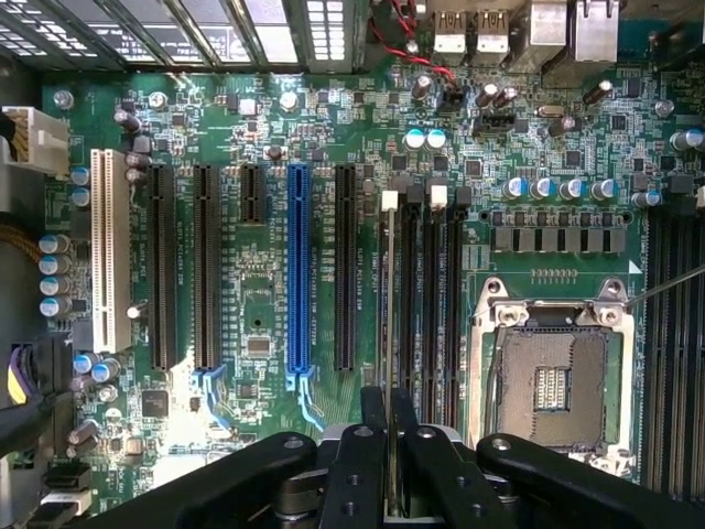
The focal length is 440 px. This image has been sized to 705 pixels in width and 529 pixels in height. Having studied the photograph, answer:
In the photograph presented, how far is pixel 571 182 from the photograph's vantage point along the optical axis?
188 mm

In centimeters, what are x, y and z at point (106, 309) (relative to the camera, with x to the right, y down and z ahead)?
(-10.3, 1.7, 18.1)

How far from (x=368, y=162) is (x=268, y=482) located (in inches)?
5.60

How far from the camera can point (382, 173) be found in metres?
0.196

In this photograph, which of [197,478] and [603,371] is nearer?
[197,478]

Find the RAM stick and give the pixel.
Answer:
(388, 332)

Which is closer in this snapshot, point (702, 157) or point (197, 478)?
point (197, 478)

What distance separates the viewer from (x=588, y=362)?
198 millimetres

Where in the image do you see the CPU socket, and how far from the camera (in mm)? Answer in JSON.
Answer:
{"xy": [550, 381], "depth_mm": 199}

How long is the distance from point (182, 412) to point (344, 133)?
0.483 feet

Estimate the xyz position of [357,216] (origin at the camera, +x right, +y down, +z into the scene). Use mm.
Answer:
(3, -24, 196)

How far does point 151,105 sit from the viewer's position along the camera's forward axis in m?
0.191

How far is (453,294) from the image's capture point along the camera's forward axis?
195mm

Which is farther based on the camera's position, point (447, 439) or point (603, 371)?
point (603, 371)

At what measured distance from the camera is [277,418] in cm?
19.9

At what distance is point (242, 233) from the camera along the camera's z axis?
0.196 m

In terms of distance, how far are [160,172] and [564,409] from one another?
0.689 ft

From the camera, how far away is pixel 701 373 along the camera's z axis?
0.652ft

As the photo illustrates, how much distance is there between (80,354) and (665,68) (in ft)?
0.959
